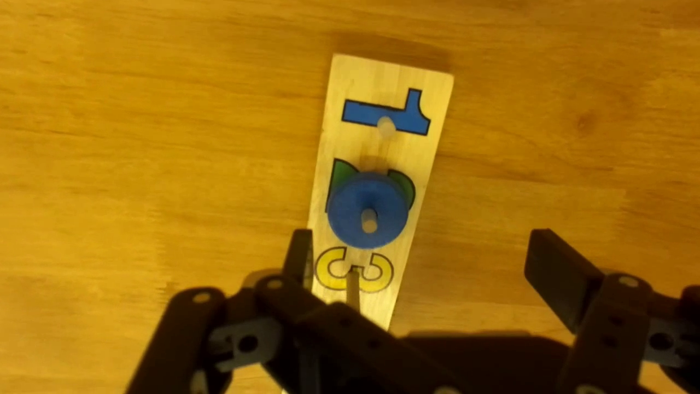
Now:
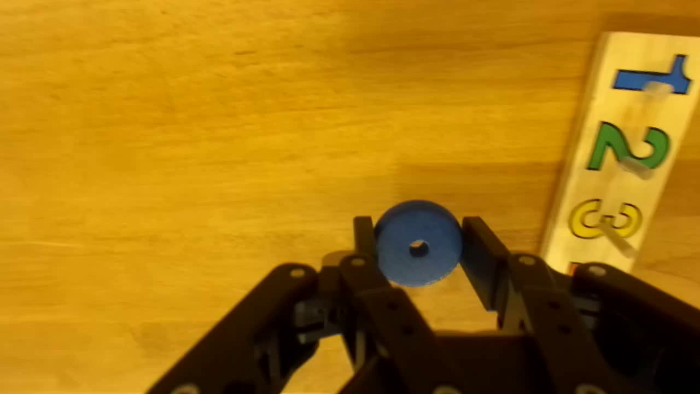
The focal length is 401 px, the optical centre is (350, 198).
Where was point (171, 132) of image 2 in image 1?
out of view
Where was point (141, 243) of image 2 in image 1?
out of view
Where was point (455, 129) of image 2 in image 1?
[226, 180]
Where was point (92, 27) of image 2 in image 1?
out of view
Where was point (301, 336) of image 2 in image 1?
on the gripper
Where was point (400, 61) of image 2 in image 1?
[155, 92]
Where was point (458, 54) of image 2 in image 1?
[225, 95]
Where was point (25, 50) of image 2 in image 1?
out of view
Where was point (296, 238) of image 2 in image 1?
[35, 283]
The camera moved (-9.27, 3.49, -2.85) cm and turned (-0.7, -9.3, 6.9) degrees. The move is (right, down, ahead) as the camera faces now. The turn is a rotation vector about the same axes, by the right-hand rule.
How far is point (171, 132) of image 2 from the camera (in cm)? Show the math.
In image 1: out of view, so can't triangulate
Estimated depth ≈ 25.3 cm
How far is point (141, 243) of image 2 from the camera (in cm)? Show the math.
In image 1: out of view, so can't triangulate
Estimated depth ≈ 28.9 cm
